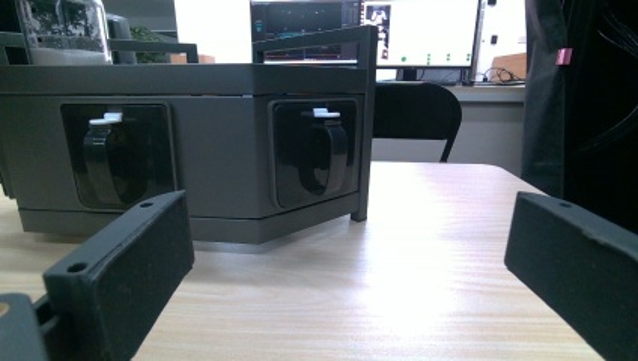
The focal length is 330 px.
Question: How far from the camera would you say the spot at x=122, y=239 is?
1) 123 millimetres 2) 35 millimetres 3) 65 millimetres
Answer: 3)

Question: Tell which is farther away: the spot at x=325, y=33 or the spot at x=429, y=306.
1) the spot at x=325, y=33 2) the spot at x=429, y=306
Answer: 1)

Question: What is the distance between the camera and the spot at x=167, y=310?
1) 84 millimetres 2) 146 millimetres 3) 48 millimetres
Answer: 2)

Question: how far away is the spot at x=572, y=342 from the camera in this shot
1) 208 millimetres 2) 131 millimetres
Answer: 2)

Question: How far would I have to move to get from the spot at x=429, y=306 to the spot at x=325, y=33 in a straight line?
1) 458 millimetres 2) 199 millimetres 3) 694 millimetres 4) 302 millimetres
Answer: 2)

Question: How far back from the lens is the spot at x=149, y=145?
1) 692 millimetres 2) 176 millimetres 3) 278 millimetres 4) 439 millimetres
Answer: 2)

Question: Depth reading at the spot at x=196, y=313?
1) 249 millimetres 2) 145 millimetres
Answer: 2)

